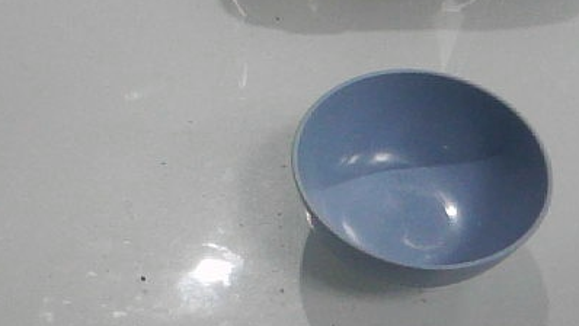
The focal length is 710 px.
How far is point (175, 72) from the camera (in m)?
0.486
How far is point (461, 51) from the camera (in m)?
0.500
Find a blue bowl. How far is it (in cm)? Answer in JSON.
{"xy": [416, 166], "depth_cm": 43.2}
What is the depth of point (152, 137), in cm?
45.3
